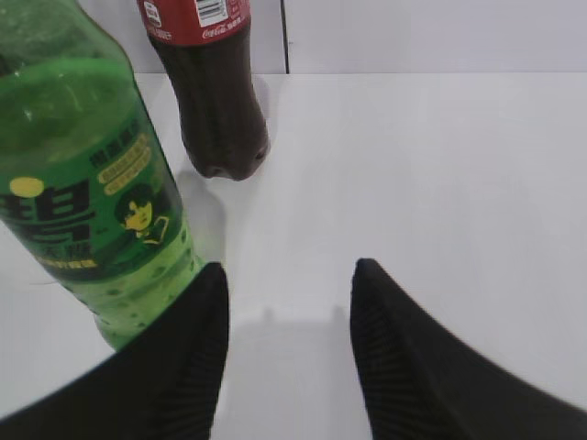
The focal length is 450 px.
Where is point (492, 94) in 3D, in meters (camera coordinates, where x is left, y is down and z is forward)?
(-0.159, -0.088, 0.367)

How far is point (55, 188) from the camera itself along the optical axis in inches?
5.13

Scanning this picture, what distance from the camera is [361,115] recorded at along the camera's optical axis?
1.178 feet

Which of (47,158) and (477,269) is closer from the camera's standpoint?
(47,158)

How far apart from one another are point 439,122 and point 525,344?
177 mm

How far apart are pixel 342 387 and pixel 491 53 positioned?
0.295 meters

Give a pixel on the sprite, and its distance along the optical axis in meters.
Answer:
[87, 202], 0.138 meters

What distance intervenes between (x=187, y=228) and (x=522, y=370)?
0.178m

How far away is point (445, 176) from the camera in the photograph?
0.310 metres

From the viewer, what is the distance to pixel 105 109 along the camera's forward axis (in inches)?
5.10

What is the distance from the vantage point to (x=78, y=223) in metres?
0.142

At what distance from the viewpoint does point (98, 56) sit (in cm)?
13.1

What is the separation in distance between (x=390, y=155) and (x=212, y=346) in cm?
25.3

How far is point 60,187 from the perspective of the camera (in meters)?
0.131

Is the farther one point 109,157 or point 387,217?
point 387,217

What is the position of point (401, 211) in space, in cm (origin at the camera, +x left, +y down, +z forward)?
(-6.9, 0.5, 29.3)

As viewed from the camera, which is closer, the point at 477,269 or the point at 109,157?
the point at 109,157

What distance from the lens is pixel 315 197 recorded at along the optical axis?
0.305m
